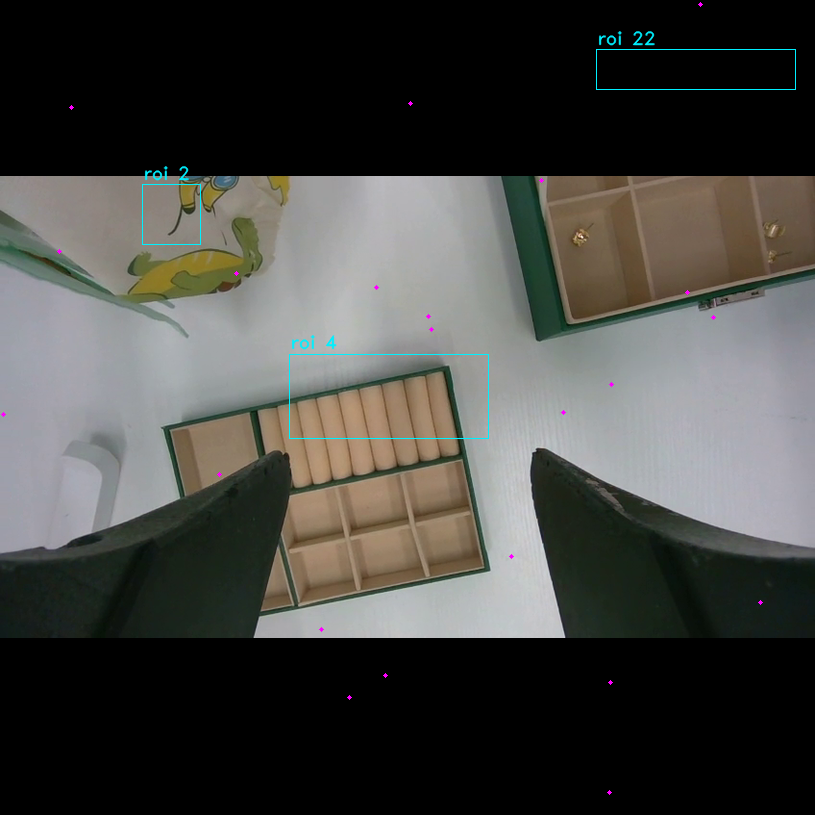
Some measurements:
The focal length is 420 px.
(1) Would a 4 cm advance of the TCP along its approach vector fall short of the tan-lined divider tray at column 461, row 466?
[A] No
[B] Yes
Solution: B
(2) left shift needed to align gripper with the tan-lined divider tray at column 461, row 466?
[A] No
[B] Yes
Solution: A
